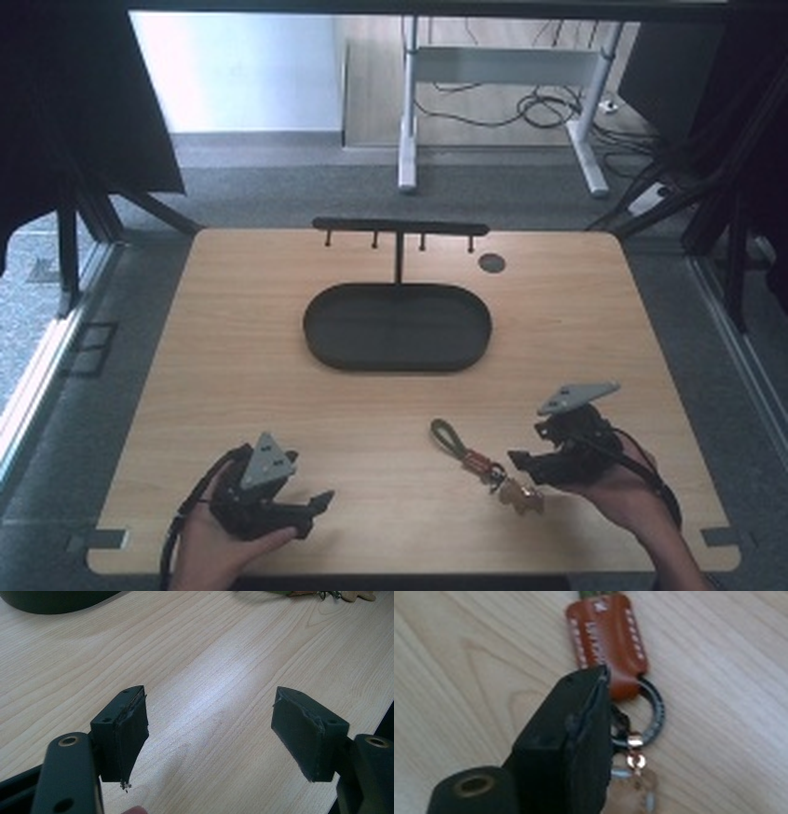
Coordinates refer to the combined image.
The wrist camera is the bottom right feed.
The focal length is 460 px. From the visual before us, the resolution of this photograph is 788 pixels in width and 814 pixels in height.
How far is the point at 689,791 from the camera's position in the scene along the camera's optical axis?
6.31 inches

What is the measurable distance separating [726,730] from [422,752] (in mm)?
112

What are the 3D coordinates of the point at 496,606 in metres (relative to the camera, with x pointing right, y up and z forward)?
(-0.037, 0.039, 0.195)

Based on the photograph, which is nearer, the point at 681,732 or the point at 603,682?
the point at 603,682

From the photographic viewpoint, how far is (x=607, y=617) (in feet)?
0.56

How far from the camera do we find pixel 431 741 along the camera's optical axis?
0.19 m

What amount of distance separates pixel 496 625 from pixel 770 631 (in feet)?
0.36

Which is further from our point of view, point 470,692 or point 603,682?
point 470,692

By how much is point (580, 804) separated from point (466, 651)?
0.425 feet

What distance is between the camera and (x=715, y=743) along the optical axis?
162 mm

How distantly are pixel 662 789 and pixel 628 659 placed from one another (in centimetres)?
4.8

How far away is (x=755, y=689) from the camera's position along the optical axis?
0.16m

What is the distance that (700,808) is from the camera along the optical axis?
15.8 centimetres

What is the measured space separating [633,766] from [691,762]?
21 millimetres

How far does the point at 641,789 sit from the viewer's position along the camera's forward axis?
0.16 m

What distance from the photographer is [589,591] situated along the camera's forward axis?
178 millimetres

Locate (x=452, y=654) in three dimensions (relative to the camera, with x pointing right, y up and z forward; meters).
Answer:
(-0.053, 0.019, 0.194)

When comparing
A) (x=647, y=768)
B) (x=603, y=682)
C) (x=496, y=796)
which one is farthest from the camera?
(x=647, y=768)

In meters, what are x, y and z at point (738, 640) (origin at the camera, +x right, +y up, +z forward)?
(0.057, 0.024, 0.169)

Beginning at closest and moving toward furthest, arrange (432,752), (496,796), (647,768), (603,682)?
(496,796) < (603,682) < (647,768) < (432,752)

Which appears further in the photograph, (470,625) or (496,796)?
(470,625)

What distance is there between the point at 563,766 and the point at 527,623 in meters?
0.13

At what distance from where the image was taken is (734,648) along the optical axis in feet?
0.55
